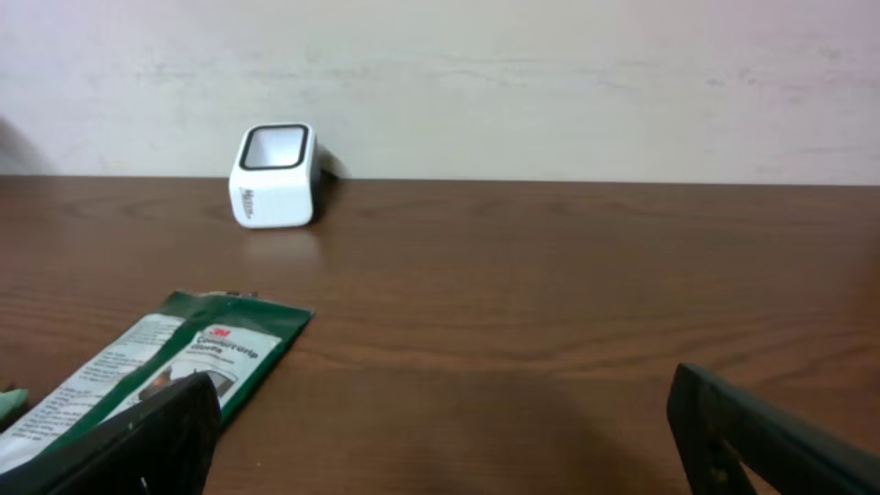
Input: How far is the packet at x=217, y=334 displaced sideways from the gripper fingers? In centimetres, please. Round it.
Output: About 16 centimetres left, I think.
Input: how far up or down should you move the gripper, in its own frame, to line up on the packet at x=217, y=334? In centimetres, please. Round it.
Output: It's 13 centimetres down in the gripper's frame.
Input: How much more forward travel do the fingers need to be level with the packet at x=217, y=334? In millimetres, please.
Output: 200 millimetres in the pointing direction.
